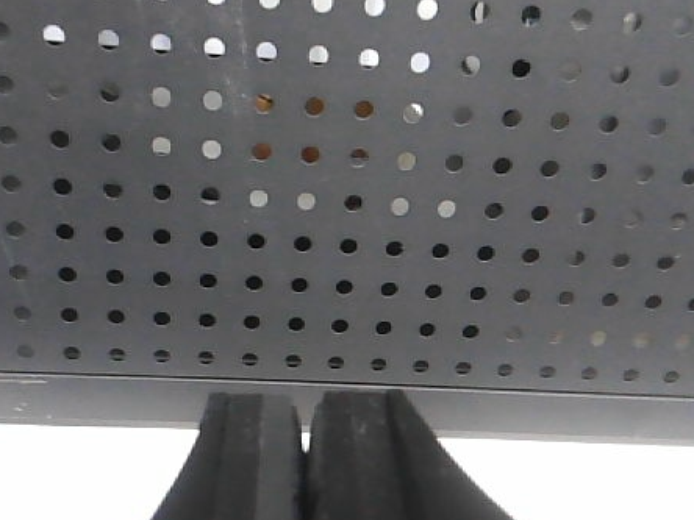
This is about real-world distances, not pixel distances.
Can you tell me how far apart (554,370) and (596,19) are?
0.130 metres

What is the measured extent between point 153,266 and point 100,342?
37mm

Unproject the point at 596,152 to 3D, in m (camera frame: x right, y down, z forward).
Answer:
(0.083, -0.036, 0.263)

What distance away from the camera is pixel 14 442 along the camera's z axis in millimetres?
273

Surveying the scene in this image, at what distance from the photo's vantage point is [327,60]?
0.792 feet

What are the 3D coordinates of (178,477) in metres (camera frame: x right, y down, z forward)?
(-0.020, 0.026, 0.092)

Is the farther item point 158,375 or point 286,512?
point 158,375

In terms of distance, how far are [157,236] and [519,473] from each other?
158mm

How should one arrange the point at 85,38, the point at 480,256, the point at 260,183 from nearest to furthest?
1. the point at 85,38
2. the point at 260,183
3. the point at 480,256

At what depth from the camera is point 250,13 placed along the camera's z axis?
234 mm

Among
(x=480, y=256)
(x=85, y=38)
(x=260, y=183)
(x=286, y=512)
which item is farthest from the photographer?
(x=480, y=256)

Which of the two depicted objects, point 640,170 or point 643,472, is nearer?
point 640,170

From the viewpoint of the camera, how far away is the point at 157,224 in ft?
0.851

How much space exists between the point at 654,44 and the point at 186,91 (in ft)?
0.485

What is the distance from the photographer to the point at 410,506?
0.280ft

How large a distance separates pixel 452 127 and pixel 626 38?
5.9 cm

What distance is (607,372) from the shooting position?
30.3 cm

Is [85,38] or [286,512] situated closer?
[286,512]

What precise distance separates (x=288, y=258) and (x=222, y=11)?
85mm

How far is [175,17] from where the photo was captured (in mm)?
232

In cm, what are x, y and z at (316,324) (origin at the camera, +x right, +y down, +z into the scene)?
(-1.1, 2.3, 28.2)

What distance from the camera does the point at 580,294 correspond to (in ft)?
0.940

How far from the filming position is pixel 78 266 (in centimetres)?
26.4
